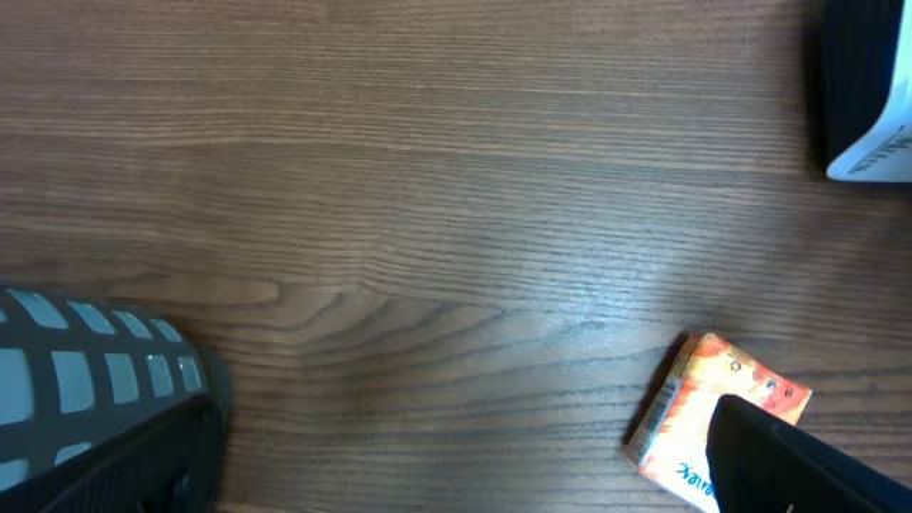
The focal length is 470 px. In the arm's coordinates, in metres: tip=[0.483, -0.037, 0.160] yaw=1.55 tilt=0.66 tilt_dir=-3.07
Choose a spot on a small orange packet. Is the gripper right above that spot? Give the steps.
Small orange packet: at (717, 371)
Spot straight below the gripper: (476, 378)
Error right in the image ≈ 0.115 m
Error up in the image ≈ 0.006 m
Image right, in the arm's axes = (cos(yaw), sin(yaw)) = (cos(1.55), sin(1.55)) = (0.021, 1.000)
Image up, in the arm's axes = (-sin(yaw), cos(yaw)) = (-1.000, 0.021)
Move = error right · image right + error up · image up = 0.115 · (0.021, 1.000) + 0.006 · (-1.000, 0.021) = (-0.004, 0.115) m
New position = tip + move = (0.483, -0.037) + (-0.004, 0.115) = (0.479, 0.078) m
Distance to move = √((-0.004)² + 0.115²) = 0.115 m
Lined up (within 0.02 m)? 0.115 ≥ 0.02, so no
